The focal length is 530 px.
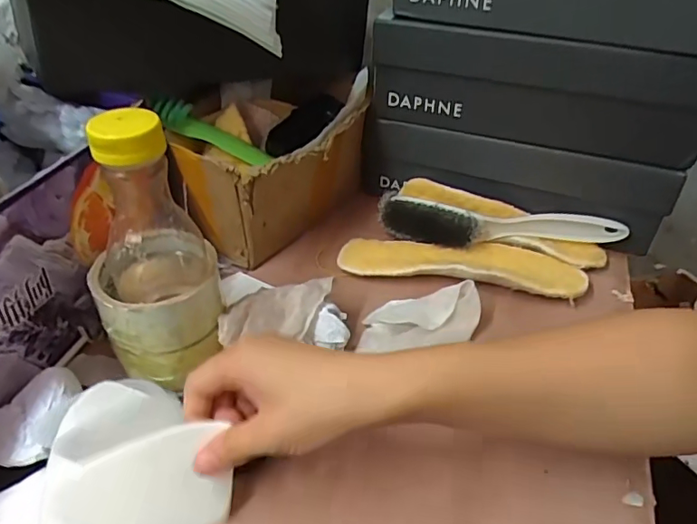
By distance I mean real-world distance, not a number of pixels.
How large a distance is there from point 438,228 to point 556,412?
249 millimetres

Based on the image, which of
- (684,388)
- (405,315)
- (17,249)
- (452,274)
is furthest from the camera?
(452,274)

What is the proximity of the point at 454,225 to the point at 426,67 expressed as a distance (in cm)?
14.9

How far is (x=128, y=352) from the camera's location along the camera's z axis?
360 mm

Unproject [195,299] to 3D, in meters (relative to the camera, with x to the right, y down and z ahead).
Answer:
(-0.101, 0.025, 0.347)

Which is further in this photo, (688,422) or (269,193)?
(269,193)

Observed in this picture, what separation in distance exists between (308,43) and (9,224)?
300mm

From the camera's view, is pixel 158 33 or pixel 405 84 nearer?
pixel 158 33

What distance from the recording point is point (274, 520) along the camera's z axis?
1.037ft

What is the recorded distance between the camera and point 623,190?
48.3 cm

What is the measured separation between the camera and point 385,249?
512 mm

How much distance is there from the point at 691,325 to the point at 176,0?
375mm

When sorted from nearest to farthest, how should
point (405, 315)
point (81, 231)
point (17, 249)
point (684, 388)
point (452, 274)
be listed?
point (684, 388) < point (17, 249) < point (81, 231) < point (405, 315) < point (452, 274)

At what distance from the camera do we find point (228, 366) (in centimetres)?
28.5

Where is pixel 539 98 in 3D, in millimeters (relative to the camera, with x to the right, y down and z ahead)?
(170, -146, 471)

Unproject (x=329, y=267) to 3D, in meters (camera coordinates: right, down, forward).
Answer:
(-0.018, 0.006, 0.493)

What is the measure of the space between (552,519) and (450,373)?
13.2 cm

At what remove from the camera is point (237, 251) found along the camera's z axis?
19.13 inches

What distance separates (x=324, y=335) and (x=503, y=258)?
19.9cm

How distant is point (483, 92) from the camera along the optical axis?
488 mm

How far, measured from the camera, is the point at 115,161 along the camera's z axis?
29.0cm

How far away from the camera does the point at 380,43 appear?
0.486 meters

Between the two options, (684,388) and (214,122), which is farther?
(214,122)
